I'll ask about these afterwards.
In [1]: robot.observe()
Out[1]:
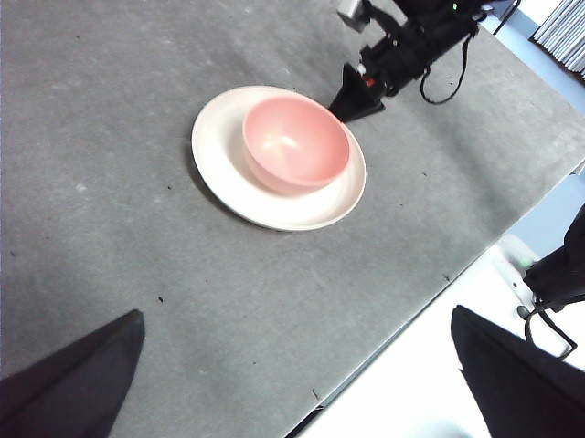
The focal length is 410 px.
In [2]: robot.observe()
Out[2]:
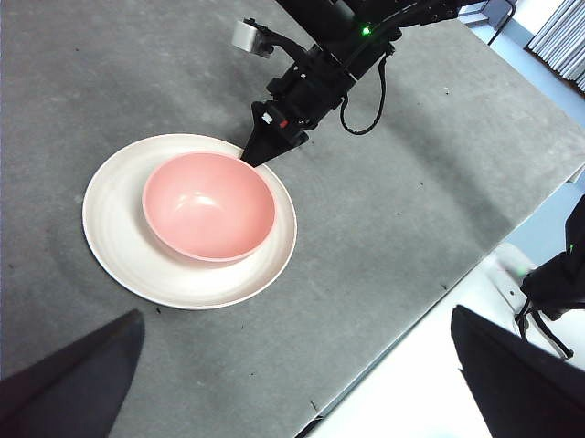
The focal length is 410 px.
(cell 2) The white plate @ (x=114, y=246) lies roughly 30cm from the fingertips.
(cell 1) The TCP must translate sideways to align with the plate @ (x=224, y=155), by 9cm to the left.
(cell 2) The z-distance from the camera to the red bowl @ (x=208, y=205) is 44cm.
